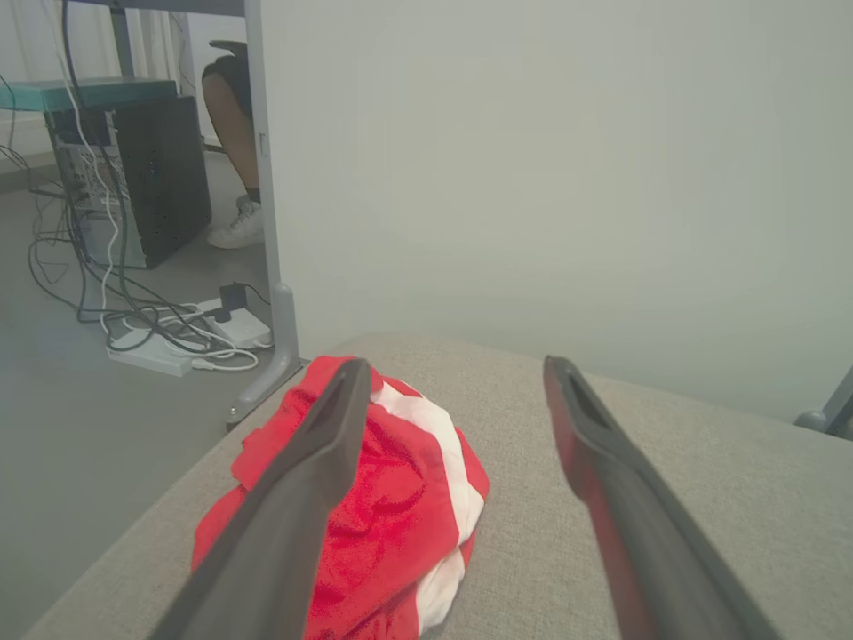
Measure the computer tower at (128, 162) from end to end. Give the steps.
True span ~ 46.7 cm
Opposite edges: (121, 105), (142, 267)
Apparent span = sqrt((142 - 121)**2 + (267 - 105)**2) = 163 px
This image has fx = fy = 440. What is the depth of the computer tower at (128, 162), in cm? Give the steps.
Distance from the camera = focal length * true span / apparent span = 440 * 46.7 / 163 = 126.1 cm
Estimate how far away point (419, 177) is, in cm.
67.9
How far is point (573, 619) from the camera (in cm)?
23.7
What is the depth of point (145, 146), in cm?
128.0
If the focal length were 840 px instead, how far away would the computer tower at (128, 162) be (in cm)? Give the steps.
Distance from the camera = focal length * true span / apparent span = 840 * 46.7 / 163 = 240.7 cm
